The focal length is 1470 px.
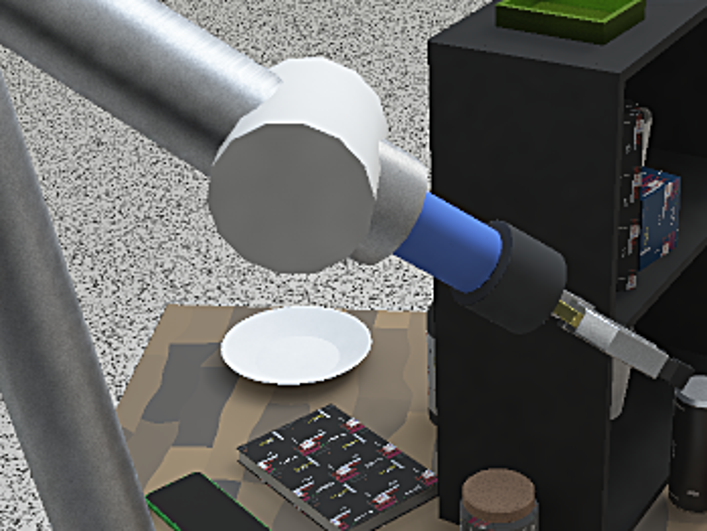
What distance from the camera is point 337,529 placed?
1464 millimetres

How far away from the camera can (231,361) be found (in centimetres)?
173.6

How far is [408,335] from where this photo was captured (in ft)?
5.946

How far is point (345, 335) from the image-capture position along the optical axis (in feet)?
5.889

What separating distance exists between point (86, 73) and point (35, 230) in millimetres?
174

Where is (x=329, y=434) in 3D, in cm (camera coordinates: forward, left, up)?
(159.9, 2.7, -18.4)

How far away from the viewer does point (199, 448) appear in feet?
5.306

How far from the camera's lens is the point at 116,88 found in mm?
889

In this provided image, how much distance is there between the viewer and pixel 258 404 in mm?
1691

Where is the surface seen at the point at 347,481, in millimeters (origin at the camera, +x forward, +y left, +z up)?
(1523, 6, -223)

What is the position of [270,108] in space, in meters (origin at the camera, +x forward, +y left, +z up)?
(0.860, 0.049, 0.092)

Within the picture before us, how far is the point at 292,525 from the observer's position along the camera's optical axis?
1491 millimetres

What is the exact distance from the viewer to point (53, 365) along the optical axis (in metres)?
1.062
